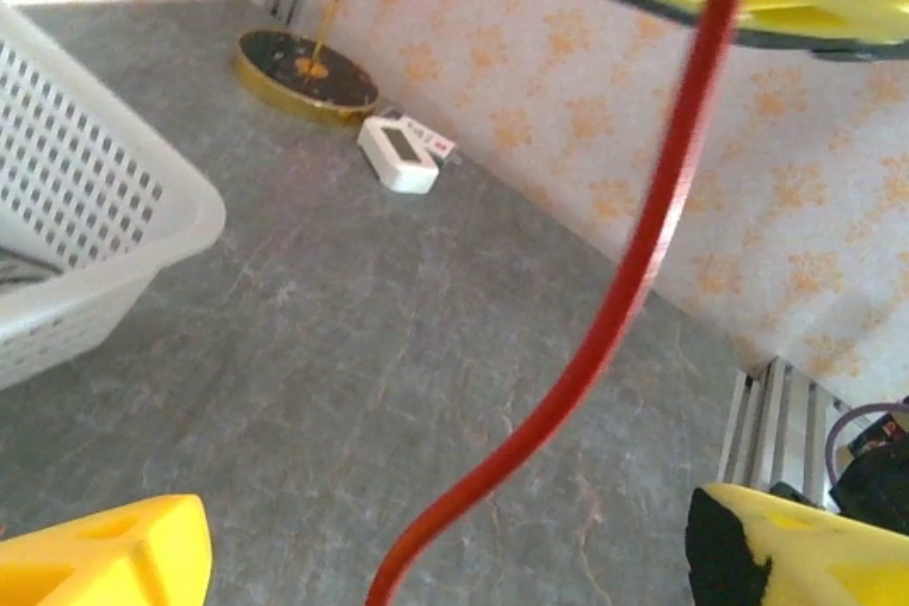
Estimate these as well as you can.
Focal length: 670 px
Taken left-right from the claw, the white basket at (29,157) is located 23.8 cm left.
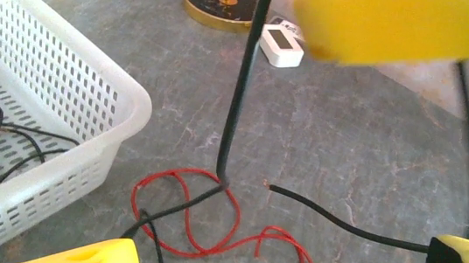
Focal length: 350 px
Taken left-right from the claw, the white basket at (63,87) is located 21.0 cm left.
